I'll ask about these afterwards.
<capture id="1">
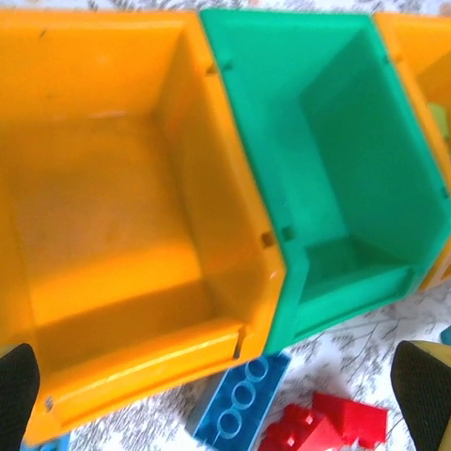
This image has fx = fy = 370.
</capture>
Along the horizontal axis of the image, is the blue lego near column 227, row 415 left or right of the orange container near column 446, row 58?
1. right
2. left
2
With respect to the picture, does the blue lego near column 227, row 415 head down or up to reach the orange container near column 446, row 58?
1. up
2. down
1
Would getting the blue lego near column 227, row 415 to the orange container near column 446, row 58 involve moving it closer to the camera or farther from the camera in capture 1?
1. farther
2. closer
1
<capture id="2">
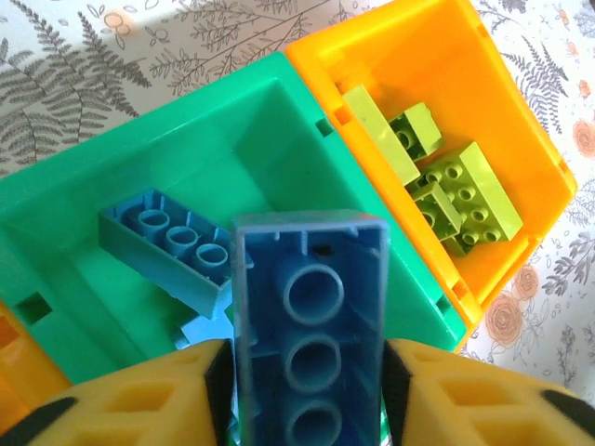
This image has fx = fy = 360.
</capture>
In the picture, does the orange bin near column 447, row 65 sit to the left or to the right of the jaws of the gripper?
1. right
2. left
1
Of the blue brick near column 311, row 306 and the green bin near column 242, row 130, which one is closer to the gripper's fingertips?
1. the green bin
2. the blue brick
2
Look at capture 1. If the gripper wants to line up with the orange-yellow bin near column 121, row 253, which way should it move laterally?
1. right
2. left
2
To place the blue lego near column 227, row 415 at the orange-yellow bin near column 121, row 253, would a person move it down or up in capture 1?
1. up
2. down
1
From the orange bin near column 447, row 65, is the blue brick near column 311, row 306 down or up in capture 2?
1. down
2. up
1
